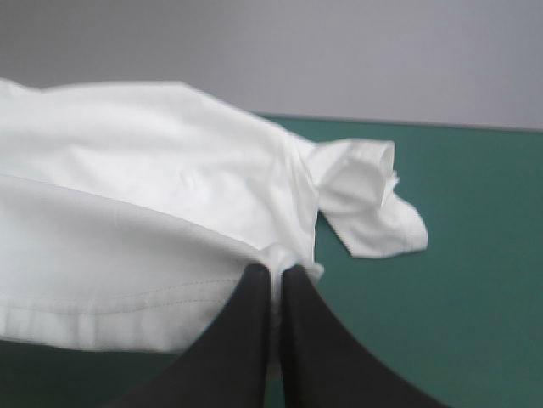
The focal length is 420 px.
does the spot at pixel (506, 155) sit closer to the lens than the spot at pixel (286, 329) does
Options: No | Yes
Answer:
No
How much distance separates the camera from the spot at pixel (421, 218)?
Options: 0.221 metres | 0.080 metres | 0.368 metres | 0.133 metres
Answer:
0.368 metres
In this picture, how far from the camera is the spot at pixel (280, 83)?
Options: 1.993 metres | 0.947 metres | 0.450 metres | 0.214 metres
Answer:
0.450 metres
What's the depth of the spot at pixel (420, 178) in this frame?
Options: 2.667 metres | 0.390 metres | 1.405 metres | 0.740 metres
Answer:
0.390 metres
